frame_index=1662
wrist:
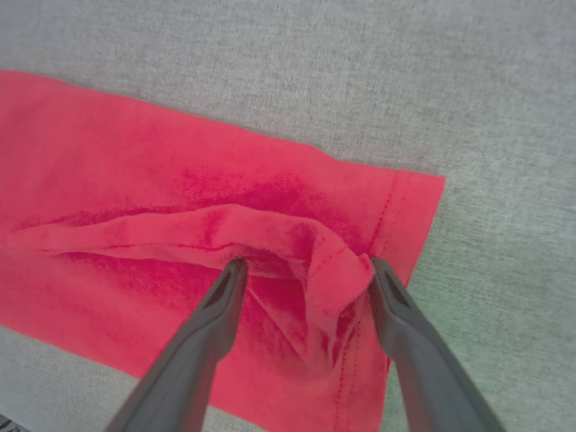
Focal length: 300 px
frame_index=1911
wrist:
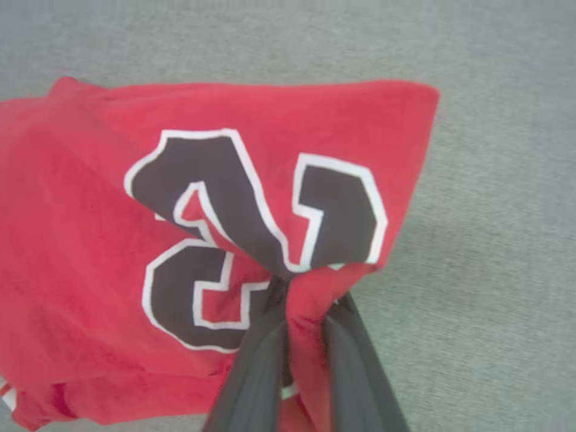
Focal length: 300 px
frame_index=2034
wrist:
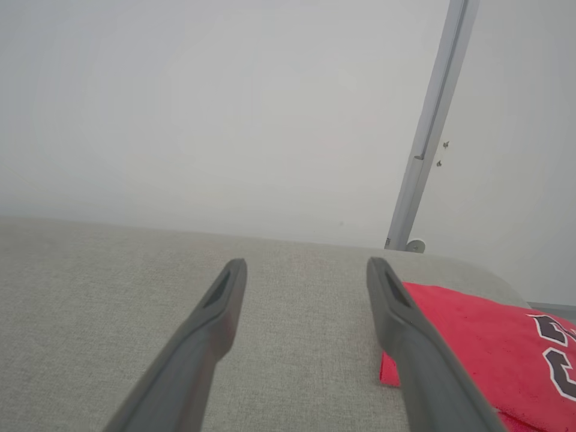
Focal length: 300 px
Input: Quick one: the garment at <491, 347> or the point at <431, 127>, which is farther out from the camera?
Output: point at <431, 127>
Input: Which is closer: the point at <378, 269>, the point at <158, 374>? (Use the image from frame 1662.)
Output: point at <158, 374>
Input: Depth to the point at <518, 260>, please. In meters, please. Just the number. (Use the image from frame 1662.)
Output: 0.113
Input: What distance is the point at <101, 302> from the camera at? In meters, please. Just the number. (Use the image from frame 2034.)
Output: 0.309
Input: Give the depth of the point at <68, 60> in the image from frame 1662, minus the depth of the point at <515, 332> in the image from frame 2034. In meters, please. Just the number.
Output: -0.105
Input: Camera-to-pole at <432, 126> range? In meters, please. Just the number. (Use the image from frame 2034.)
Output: 0.561
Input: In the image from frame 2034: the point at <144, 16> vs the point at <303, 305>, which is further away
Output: point at <144, 16>
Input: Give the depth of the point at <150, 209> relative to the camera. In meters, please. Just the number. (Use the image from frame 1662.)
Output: 0.136
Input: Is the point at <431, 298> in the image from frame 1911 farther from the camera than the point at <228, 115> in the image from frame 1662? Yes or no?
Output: yes
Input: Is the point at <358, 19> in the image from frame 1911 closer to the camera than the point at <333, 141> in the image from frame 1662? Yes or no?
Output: no
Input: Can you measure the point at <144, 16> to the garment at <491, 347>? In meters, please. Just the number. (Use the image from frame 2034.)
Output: 0.622
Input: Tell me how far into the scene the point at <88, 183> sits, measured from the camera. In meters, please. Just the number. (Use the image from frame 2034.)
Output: 0.602
